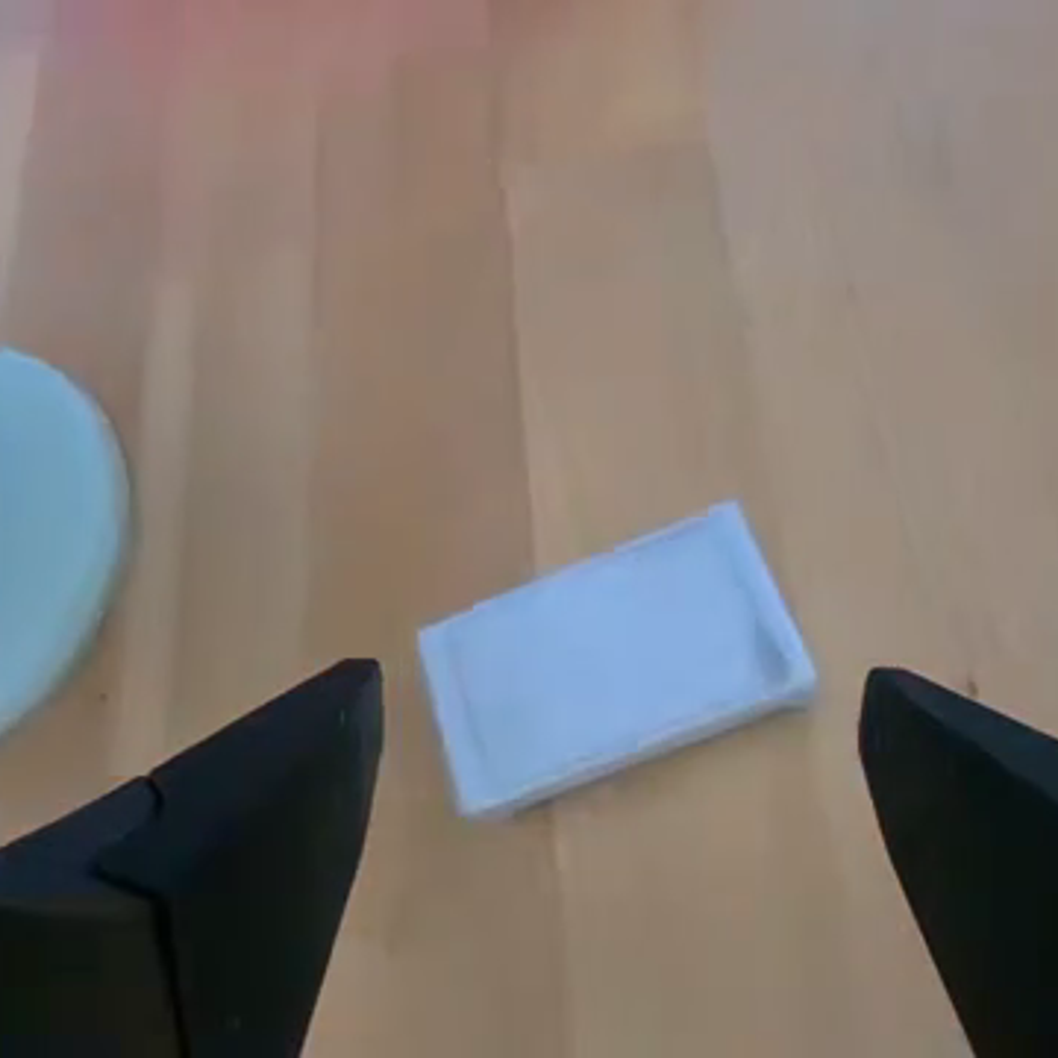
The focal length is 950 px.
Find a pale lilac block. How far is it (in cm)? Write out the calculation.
Location: (615, 659)
Edges: (435, 725), (779, 597)
Apparent size = sqrt((779 - 435)^2 + (725 - 597)^2) = 367 px
Physical size: about 6.2 cm
Distance from the camera = focal length * physical size / apparent size = 950 * 6.2 / 367 = 16.0 cm
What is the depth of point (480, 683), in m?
0.17
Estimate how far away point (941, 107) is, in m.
0.20
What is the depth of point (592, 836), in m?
0.17
